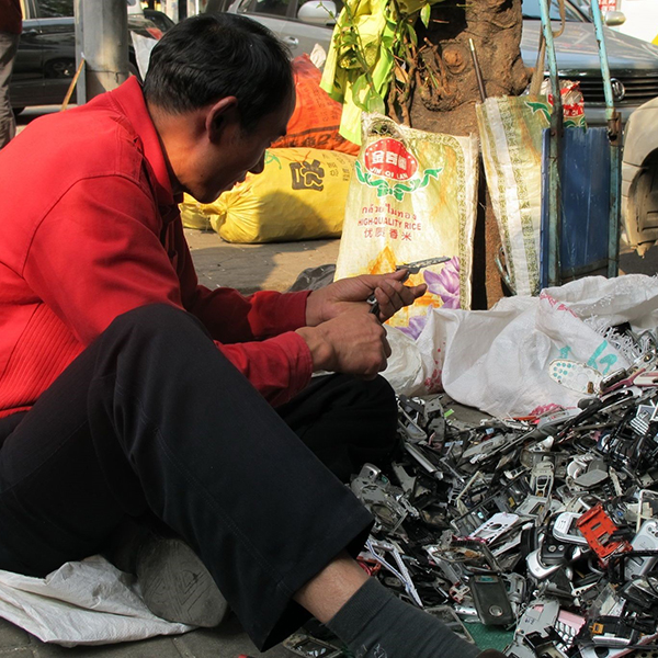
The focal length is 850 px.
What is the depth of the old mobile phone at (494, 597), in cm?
207.4
